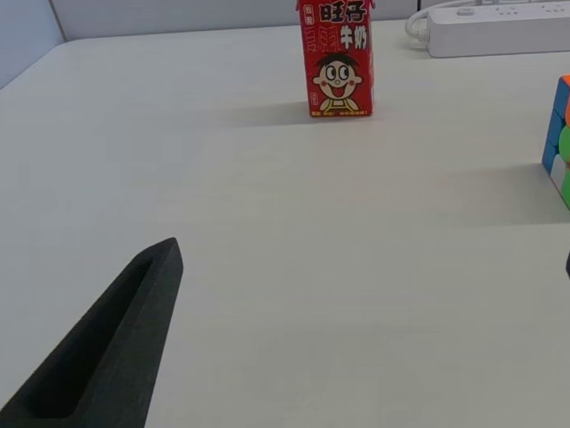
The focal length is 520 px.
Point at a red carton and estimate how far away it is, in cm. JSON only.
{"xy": [336, 51], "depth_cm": 36.0}
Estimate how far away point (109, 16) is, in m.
0.569
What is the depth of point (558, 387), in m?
0.200
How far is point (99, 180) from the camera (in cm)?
34.3
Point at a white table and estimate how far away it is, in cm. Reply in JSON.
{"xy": [319, 366], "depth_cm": 21.6}
